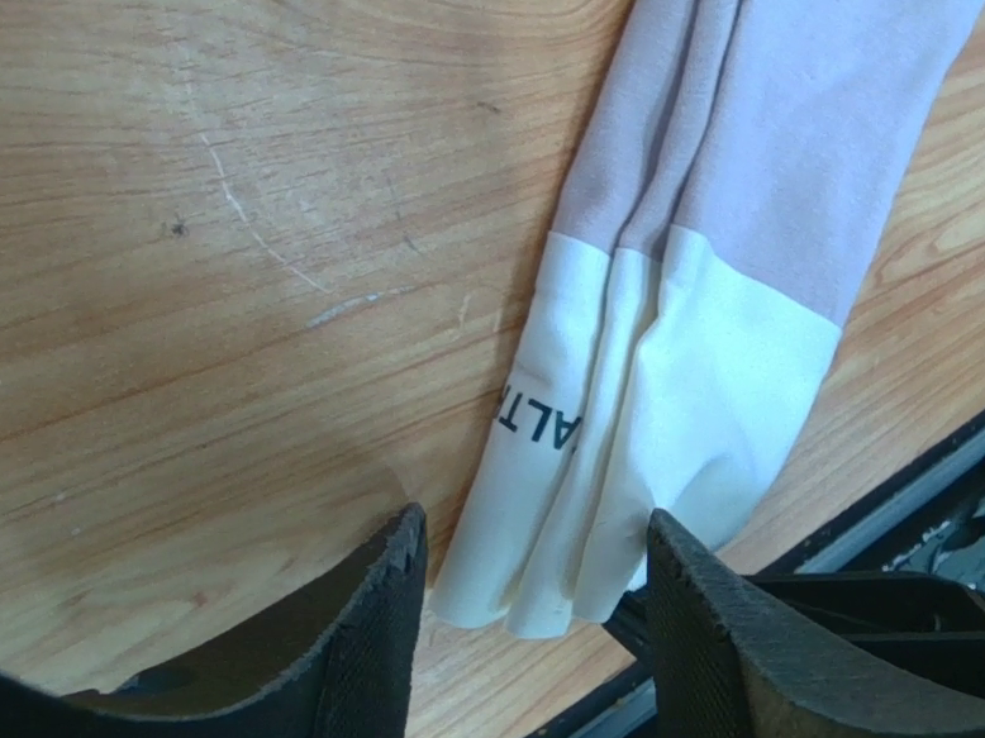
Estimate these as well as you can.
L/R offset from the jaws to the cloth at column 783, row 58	right 46 mm
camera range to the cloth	153 mm
